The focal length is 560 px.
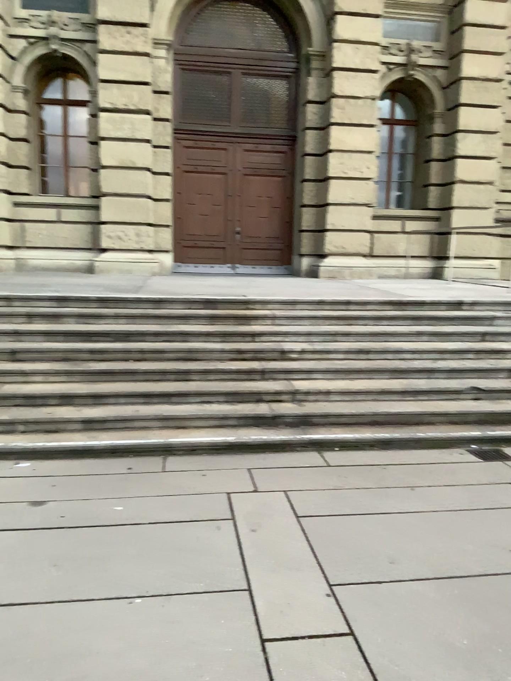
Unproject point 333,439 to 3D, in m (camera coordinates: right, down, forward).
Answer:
(0.68, 0.92, 4.90)

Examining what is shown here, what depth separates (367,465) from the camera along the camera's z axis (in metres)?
4.38

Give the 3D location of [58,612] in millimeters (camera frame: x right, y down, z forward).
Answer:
(-869, 1237, 2506)

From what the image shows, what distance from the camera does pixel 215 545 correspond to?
10.2 feet

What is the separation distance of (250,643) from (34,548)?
4.51 ft

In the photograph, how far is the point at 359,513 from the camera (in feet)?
11.7

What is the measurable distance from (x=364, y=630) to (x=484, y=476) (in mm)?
2160

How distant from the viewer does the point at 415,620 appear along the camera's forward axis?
2508 mm

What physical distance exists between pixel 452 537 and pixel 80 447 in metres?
2.91

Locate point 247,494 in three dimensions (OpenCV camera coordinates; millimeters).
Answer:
(-47, 1091, 3807)

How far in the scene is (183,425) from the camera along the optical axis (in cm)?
495

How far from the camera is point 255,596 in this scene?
265 centimetres

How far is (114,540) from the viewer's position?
3152 mm

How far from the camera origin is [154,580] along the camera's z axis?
2770 millimetres

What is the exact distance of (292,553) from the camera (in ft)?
10.0

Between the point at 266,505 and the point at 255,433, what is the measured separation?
50.7 inches

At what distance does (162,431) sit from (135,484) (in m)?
0.95
